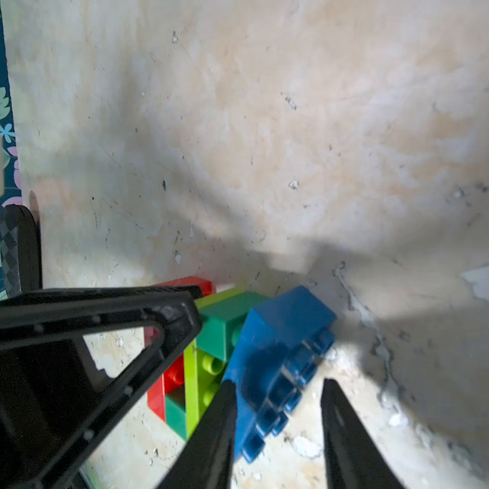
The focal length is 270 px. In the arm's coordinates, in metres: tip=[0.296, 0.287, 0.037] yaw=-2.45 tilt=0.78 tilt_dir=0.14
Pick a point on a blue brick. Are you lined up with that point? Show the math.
Blue brick: pixel (281, 335)
Going straight down, the gripper lands at: (271, 394)
Gap right in the image ~ 0.004 m
Gap up in the image ~ 0.021 m
Image right, in the arm's axes = (cos(yaw), sin(yaw)) = (cos(-2.45), sin(-2.45)) = (-0.770, -0.638)
Image up, in the arm's axes = (-sin(yaw), cos(yaw)) = (0.638, -0.770)
Move = gap right * image right + gap up * image up = 0.004 * (-0.770, -0.638) + 0.021 * (0.638, -0.770) = (0.010, -0.019) m
Goal = tip + move = (0.296, 0.287) + (0.010, -0.019) = (0.306, 0.268) m
Length of the move = sqrt(0.010**2 + (-0.019)**2) = 0.021 m
Lined up (within 0.02 m)? 0.021 >= 0.02, so no
